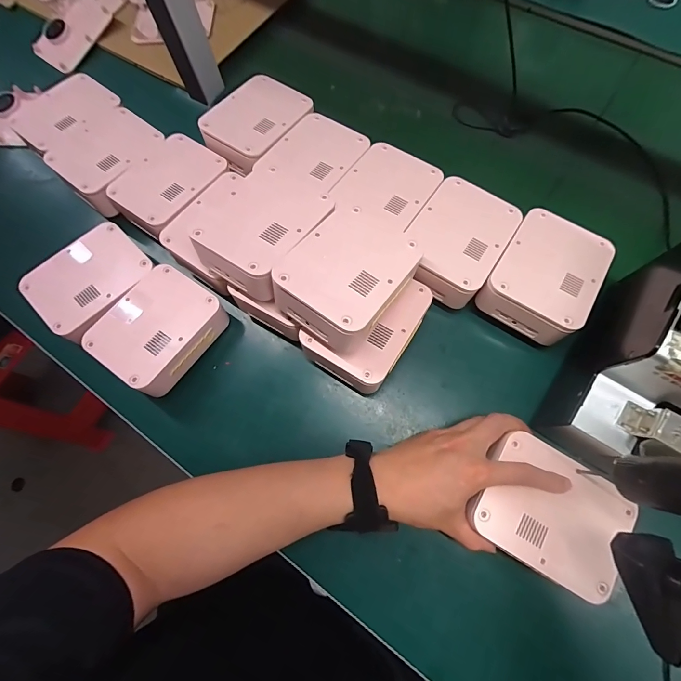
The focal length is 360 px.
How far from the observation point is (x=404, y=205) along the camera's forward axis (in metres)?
0.40

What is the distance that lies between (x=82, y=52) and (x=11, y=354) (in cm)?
60.6

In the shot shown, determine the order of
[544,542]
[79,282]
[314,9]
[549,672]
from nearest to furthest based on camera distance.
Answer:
[544,542], [549,672], [79,282], [314,9]

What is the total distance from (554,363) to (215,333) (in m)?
0.38

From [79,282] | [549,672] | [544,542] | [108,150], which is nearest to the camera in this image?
[544,542]

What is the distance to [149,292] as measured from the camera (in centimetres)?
40.6

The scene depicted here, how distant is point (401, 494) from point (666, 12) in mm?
807

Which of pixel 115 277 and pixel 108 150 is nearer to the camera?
pixel 115 277

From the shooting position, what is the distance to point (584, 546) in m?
0.30

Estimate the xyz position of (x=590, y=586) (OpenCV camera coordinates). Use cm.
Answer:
(20.8, 20.4, 29.8)

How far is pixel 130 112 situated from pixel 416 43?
54.5 centimetres

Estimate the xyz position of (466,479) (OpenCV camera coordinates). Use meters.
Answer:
(0.104, 0.115, 0.296)

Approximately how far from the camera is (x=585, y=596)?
29.7cm

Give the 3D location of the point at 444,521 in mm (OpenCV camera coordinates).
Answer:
(88, 154, 303)

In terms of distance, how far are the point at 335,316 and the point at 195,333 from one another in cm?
17.8

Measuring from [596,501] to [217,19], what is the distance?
0.82 metres

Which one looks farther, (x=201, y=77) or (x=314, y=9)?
(x=314, y=9)

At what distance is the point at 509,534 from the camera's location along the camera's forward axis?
305 millimetres

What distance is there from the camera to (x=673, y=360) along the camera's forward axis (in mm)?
248

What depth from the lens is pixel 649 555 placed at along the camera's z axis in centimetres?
22.9

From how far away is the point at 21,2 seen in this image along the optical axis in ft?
2.03

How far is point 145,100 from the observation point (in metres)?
0.50

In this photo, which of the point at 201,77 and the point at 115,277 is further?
the point at 201,77
